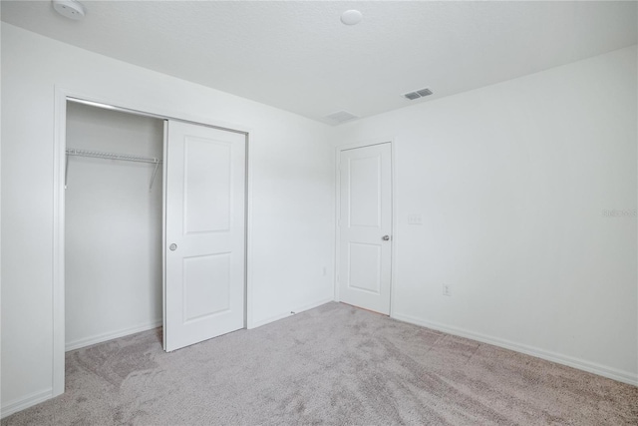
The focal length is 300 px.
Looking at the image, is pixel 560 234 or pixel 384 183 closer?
pixel 560 234

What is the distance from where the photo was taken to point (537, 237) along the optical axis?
2.54m

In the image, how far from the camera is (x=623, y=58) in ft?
7.13

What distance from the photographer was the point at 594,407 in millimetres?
1901

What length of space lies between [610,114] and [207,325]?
150 inches

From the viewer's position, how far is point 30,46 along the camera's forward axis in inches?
76.5

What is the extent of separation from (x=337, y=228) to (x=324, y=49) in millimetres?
2390

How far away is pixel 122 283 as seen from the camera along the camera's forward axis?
3.00m

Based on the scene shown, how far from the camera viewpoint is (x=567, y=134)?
7.89 feet

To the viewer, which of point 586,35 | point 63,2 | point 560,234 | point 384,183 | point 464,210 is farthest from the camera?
point 384,183

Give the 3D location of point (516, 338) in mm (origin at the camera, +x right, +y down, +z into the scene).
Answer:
(1766, 1121, 2641)

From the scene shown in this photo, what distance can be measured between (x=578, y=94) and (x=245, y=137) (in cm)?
298

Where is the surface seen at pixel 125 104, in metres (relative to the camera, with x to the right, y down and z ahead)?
(-1.53, -0.86, 2.34)

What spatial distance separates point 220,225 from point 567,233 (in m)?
3.07

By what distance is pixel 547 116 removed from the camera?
250cm

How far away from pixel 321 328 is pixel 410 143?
7.43 feet

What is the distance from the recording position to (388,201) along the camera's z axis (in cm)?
355

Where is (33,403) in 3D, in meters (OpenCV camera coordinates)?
(-1.86, 1.24, 1.93)

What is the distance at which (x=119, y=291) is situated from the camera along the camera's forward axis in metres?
2.97

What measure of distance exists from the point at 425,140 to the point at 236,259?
7.89ft

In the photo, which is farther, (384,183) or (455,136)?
(384,183)

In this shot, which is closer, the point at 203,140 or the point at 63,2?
the point at 63,2

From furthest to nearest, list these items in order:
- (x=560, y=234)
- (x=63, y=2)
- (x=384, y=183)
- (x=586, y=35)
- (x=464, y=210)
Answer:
(x=384, y=183)
(x=464, y=210)
(x=560, y=234)
(x=586, y=35)
(x=63, y=2)
